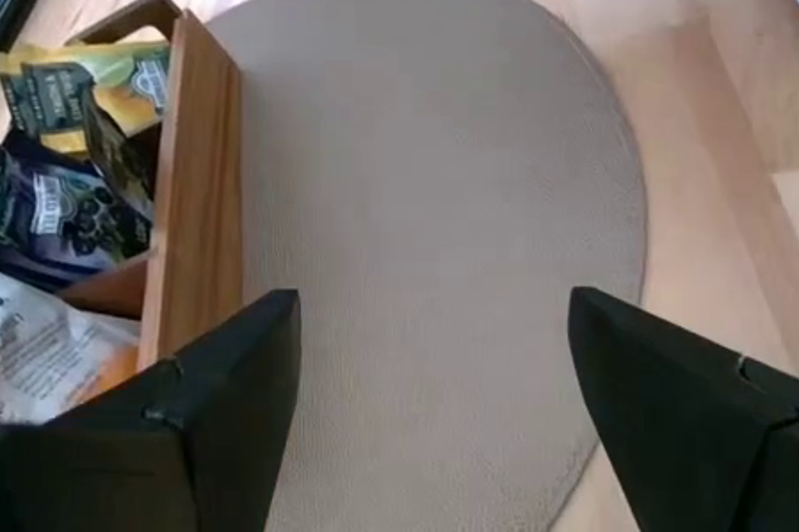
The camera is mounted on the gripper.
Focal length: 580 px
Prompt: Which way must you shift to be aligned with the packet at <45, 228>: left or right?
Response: left

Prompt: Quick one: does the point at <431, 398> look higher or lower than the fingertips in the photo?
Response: lower

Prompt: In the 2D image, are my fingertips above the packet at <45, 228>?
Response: no

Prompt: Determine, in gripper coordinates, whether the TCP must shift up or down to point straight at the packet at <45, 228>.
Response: down

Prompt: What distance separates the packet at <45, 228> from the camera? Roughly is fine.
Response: around 0.23 meters

